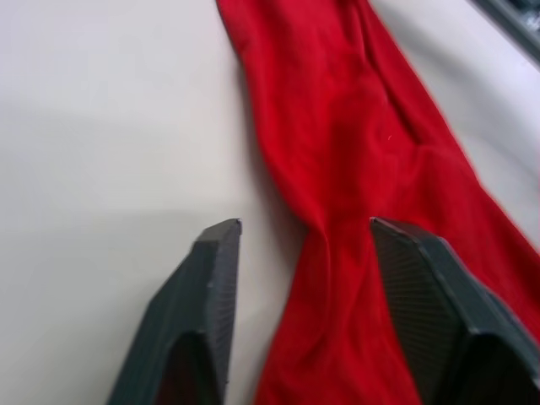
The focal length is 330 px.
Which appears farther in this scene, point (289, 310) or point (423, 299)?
point (289, 310)

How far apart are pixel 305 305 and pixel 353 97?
0.121 meters

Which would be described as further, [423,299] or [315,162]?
[315,162]

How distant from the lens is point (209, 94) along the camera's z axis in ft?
0.526

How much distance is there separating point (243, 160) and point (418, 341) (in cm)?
10.4

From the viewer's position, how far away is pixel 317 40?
0.192m

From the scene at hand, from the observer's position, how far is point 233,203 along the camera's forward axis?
0.456 feet

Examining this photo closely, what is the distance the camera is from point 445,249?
7.1 centimetres

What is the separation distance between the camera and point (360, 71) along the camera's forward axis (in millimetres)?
206

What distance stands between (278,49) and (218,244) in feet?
0.434

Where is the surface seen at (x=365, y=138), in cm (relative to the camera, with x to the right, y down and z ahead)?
(4.5, -3.0, 15.7)

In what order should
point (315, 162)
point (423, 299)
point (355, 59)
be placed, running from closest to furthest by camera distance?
point (423, 299) < point (315, 162) < point (355, 59)

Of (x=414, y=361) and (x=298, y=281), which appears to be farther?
(x=298, y=281)

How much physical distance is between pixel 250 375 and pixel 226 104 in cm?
12.0

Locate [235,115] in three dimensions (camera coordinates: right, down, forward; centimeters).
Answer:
(-1.7, -4.3, 16.3)

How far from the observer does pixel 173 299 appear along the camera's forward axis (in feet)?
0.208

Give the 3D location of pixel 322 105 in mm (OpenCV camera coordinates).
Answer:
(26, -48, 167)

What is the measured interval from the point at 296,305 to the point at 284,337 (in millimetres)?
12

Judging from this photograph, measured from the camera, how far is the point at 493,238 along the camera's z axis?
0.602 ft

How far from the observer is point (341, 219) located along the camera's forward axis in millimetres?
132

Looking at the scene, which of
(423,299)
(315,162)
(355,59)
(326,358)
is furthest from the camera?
(355,59)

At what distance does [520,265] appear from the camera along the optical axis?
0.588 feet
